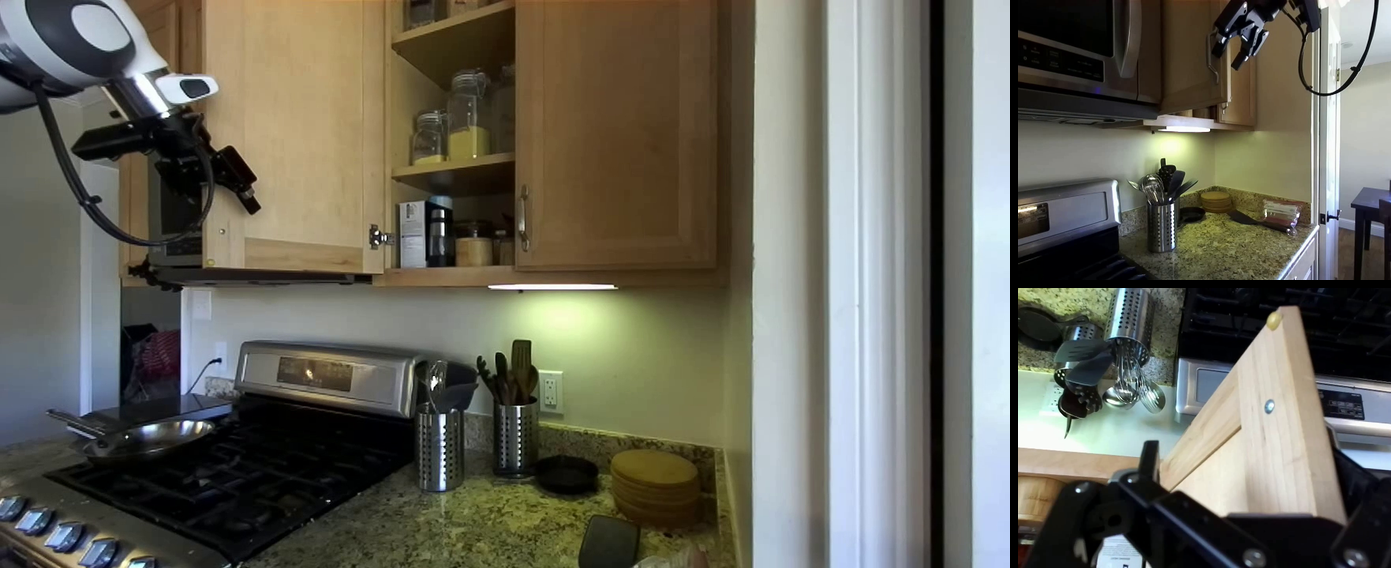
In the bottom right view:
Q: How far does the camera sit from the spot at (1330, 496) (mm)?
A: 117 mm
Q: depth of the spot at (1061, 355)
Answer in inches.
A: 21.8 in
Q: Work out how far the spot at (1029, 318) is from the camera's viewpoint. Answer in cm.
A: 77.4 cm
